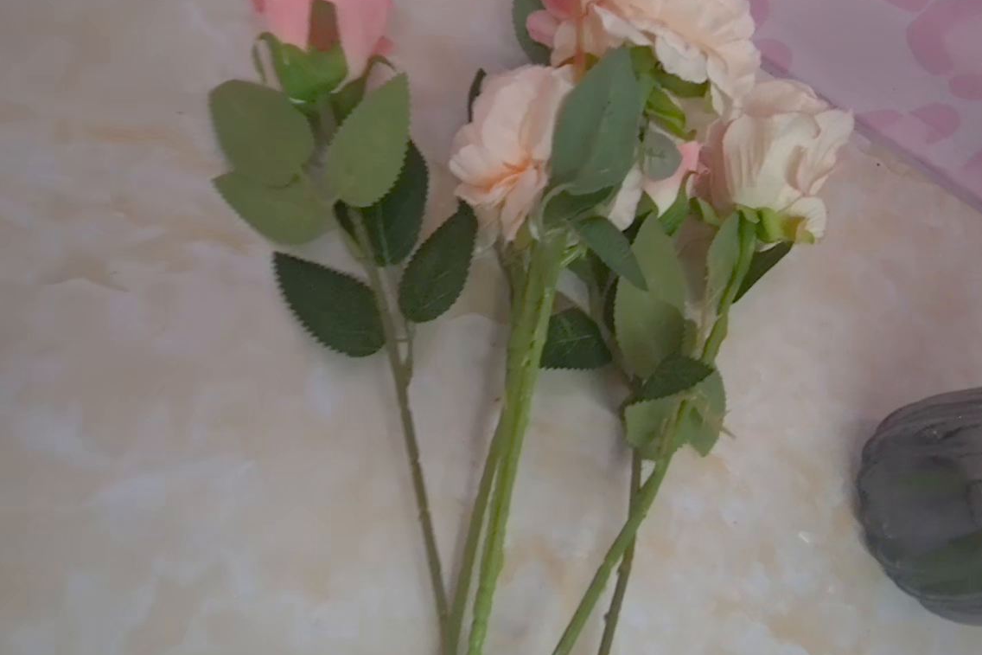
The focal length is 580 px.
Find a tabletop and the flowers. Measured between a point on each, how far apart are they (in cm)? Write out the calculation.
Tabletop: pixel (54, 499), depth ≈ 19.4 cm
Flowers: pixel (508, 149), depth ≈ 21.3 cm
Gap across the image ≈ 19.1 cm
Depth gap = 21.3 − 19.4 = 1.9 cm
Total distance = √(gap across the image² + depth gap²) = √(19.1² + 1.9²) = 19.2 cm
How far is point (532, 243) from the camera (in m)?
0.225
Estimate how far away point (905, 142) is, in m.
0.395
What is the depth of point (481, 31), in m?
0.302
